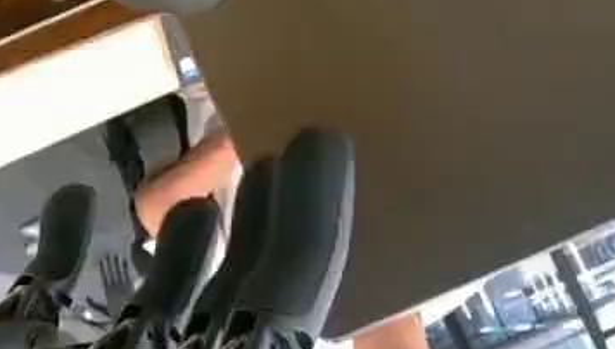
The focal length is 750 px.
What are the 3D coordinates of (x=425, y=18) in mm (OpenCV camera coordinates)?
(54, -72, 361)

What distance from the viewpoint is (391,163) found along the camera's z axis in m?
0.331

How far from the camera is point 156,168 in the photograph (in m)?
1.013

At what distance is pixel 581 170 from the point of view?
0.326m

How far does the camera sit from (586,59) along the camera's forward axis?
349 mm

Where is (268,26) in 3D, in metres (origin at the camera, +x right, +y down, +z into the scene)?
(-0.020, -0.070, 0.362)

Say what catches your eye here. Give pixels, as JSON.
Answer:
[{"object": "tray", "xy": [18, 25]}]

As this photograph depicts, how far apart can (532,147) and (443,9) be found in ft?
0.262

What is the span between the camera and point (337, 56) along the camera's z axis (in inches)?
13.94

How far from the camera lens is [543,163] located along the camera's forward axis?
0.328m

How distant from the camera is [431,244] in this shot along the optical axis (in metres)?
0.315

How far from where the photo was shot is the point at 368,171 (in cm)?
32.9
